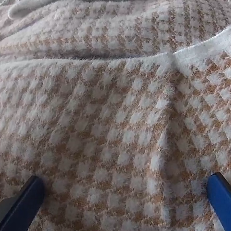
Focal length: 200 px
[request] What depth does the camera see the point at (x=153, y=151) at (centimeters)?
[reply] Roughly 11.1 cm from the viewpoint.
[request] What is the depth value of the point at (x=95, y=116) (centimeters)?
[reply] The camera is 13.2 cm from the point at (x=95, y=116).
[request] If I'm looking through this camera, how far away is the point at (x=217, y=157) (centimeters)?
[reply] The camera is 10.5 cm from the point at (x=217, y=157).
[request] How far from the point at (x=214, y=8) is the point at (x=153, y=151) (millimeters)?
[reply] The distance is about 156 mm.
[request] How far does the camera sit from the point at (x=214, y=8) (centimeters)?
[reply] Its depth is about 16.2 cm.
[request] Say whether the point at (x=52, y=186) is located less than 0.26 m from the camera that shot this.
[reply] Yes.
